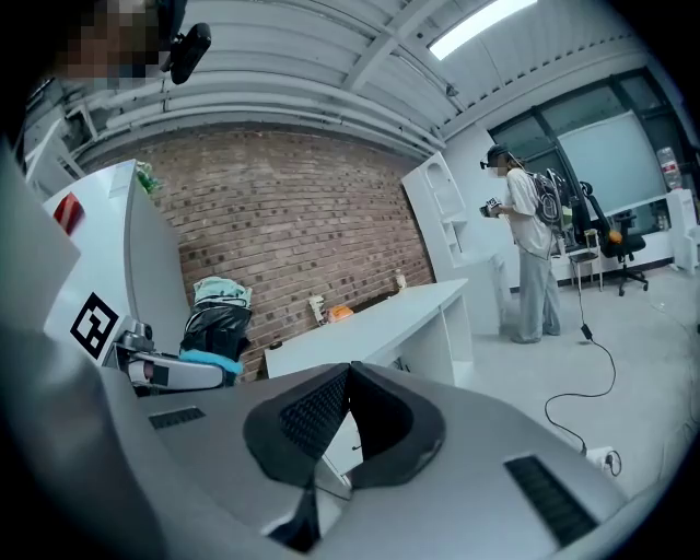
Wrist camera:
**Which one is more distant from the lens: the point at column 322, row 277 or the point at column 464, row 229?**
the point at column 464, row 229

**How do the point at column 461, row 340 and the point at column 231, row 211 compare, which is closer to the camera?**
the point at column 231, row 211

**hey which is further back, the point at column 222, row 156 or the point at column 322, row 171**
the point at column 322, row 171

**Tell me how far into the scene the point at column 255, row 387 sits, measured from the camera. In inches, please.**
2.4 inches

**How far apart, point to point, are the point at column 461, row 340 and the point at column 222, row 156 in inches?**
84.6 inches

